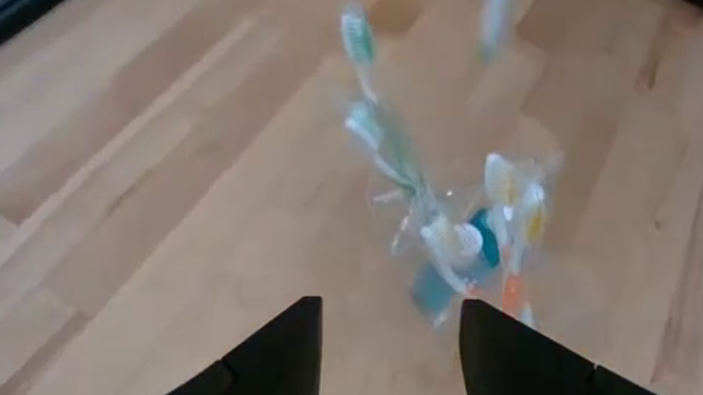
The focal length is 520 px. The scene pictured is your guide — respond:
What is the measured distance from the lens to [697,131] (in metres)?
0.55

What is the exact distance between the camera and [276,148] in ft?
1.49

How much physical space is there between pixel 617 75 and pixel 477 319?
0.57 m

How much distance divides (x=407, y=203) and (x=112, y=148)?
0.25 meters

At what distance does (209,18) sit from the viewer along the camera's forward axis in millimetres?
521

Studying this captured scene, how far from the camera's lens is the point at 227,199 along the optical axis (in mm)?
420

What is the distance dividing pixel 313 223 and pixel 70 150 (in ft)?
0.68

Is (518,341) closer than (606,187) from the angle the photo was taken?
Yes

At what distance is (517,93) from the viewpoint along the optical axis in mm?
535

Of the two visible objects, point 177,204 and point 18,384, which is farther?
point 177,204

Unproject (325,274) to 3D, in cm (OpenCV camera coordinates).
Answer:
(-2.0, 6.0, 39.9)

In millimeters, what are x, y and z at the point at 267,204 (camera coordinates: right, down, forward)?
(-69, 6, 423)

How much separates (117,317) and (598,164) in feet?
1.46

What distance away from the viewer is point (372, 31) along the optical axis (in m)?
0.55

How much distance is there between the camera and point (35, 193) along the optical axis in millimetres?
395

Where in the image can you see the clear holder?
(474, 241)

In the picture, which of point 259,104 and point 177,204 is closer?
point 177,204

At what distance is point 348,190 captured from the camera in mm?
442
